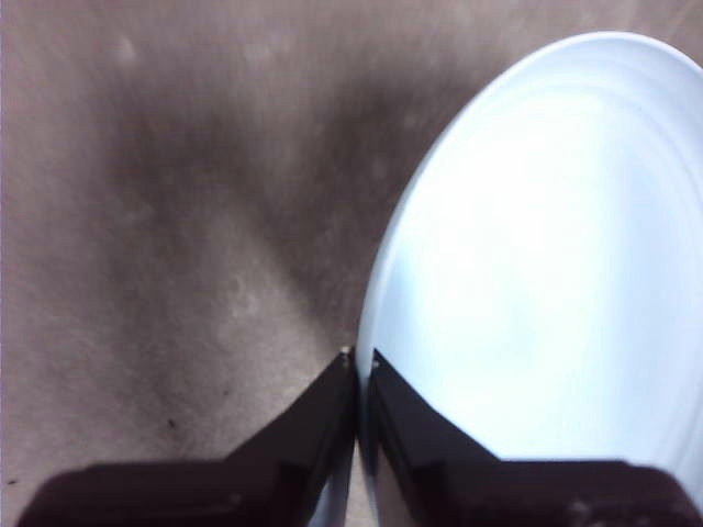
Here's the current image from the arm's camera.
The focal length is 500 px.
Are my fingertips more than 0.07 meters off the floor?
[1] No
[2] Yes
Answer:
[2] Yes
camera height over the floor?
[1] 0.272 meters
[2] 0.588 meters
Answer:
[1] 0.272 meters
